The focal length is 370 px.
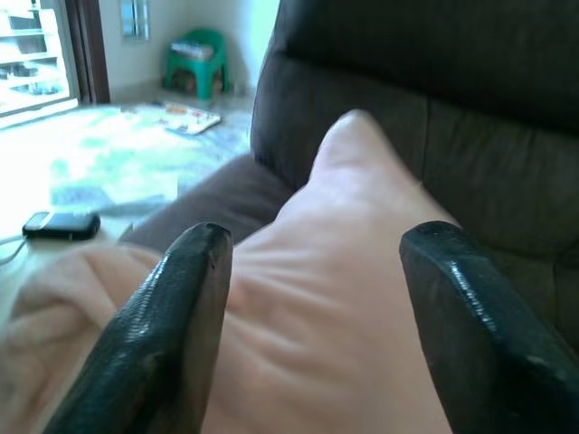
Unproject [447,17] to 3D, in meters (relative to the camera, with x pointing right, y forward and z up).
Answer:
(0.214, 0.498, 0.269)

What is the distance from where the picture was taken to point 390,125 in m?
0.553

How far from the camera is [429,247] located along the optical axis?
8.4 cm

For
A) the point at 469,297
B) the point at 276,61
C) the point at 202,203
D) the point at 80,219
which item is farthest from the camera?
the point at 80,219

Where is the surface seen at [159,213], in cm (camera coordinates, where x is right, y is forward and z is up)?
(-17.5, 48.4, 0.0)

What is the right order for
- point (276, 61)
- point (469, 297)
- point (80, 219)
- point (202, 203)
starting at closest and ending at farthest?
point (469, 297) < point (202, 203) < point (276, 61) < point (80, 219)

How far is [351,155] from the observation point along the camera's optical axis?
0.341 metres

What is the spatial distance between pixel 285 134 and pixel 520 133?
1.158 ft

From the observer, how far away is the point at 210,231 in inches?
3.50

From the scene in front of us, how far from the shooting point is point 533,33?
18.93 inches

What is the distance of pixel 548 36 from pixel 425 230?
545 millimetres

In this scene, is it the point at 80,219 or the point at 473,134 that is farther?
the point at 80,219

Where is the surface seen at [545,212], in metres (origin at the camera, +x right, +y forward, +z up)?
(0.378, 0.538, 0.001)

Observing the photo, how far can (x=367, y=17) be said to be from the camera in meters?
0.524

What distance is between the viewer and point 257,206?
1.742 ft

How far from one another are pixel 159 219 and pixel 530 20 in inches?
21.65

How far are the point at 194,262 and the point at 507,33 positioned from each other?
57.5 cm

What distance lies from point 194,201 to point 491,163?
17.27 inches

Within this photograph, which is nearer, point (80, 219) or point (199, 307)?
point (199, 307)

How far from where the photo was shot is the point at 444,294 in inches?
2.87

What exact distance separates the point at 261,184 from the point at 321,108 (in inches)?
5.95

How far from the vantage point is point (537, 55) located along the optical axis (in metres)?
0.487

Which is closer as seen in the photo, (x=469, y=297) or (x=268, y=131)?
(x=469, y=297)
